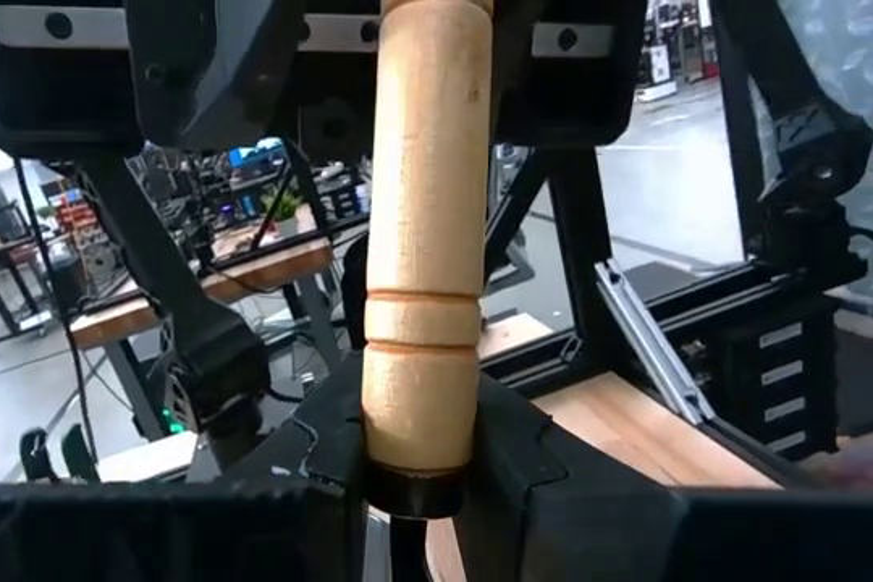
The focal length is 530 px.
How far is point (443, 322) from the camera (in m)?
0.07
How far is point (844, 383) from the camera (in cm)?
53.2
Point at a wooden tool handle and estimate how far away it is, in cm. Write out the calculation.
Pixel: (422, 243)
Opposite edges: (369, 246), (484, 252)
Apparent size = sqrt((484 - 369)**2 + (252 - 246)**2) = 115 px
Real size ~ 1.7 cm
Distance from the camera = focal length * real size / apparent size = 530 * 1.7 / 115 = 7.8 cm
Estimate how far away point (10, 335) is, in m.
5.06
